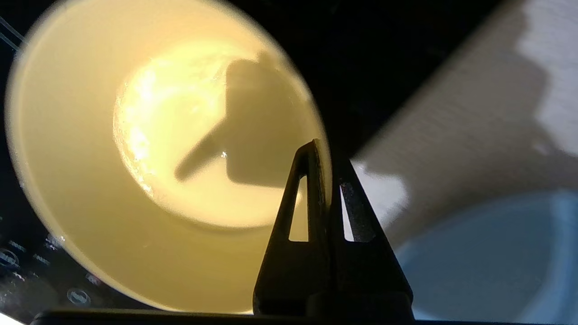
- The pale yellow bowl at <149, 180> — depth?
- Approximately 171 mm
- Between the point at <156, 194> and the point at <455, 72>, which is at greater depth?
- The point at <156, 194>
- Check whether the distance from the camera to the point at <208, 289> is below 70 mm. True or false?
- False
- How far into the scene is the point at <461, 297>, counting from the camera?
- Approximately 184 mm
